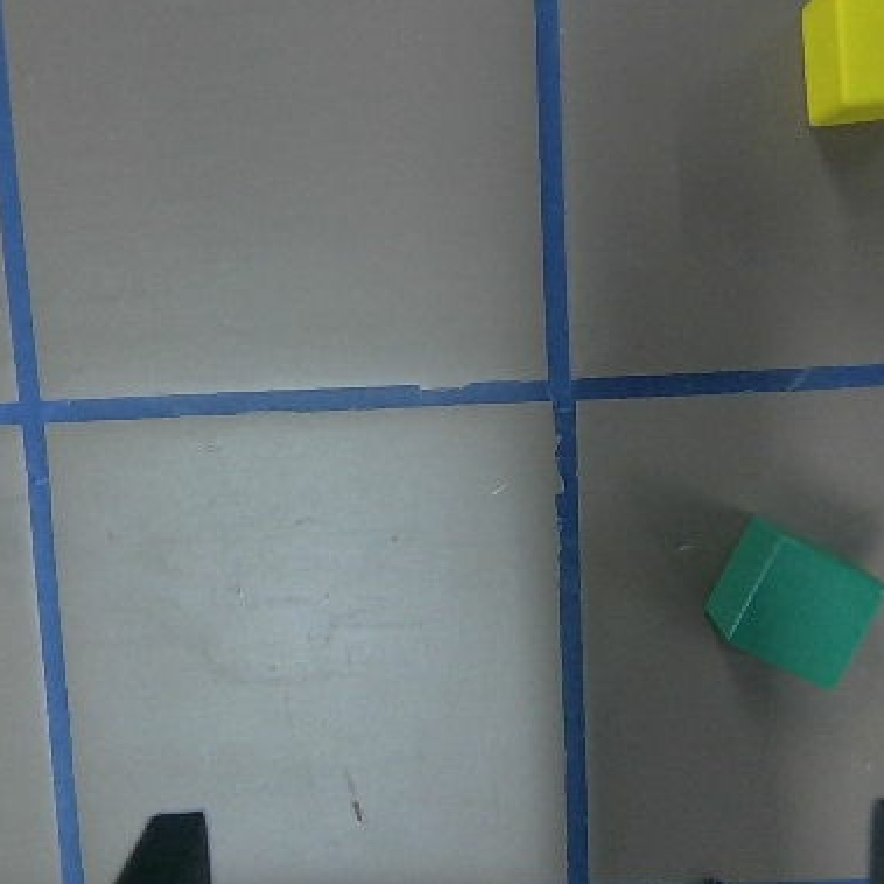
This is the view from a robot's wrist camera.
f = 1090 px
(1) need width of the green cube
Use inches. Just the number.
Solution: 2.4
